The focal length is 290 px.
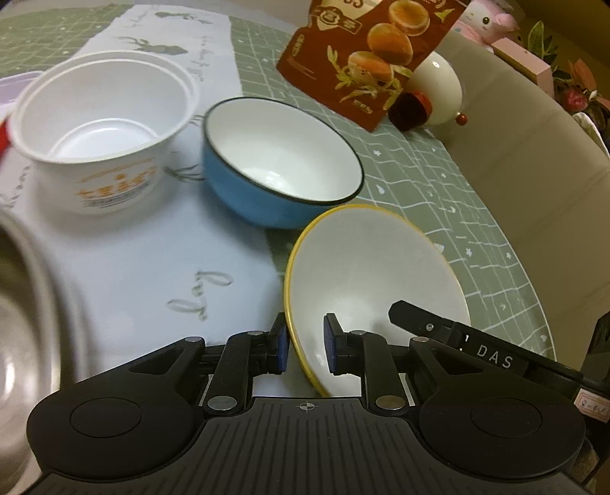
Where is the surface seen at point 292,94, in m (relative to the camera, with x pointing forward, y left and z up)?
(0.438, 0.022, 0.271)

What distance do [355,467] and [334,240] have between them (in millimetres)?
162

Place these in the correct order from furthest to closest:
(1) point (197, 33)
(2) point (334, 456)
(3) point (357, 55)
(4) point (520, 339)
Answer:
(1) point (197, 33)
(3) point (357, 55)
(4) point (520, 339)
(2) point (334, 456)

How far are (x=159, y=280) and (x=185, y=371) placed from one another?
0.12 meters

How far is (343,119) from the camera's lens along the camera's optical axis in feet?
1.52

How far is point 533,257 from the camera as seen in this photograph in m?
0.45

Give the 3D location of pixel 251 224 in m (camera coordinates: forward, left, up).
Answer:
(0.235, 0.045, 0.023)

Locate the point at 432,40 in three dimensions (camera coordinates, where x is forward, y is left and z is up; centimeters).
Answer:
(35.6, -22.1, 36.7)

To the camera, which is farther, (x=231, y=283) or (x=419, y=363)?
(x=231, y=283)

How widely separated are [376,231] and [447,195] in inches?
14.26

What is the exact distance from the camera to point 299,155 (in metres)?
0.27

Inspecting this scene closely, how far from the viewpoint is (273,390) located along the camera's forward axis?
16.4 centimetres

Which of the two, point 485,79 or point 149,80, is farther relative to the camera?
point 485,79

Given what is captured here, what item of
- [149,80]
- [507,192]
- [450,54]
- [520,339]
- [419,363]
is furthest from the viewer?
[450,54]

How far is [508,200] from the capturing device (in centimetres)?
50.9

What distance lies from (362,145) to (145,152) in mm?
357

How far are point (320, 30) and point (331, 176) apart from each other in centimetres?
36.3

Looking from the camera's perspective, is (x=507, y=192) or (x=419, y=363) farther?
(x=507, y=192)

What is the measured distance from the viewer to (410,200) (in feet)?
1.25

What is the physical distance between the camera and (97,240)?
0.16m

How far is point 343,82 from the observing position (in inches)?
17.31

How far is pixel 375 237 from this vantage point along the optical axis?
21.0 centimetres
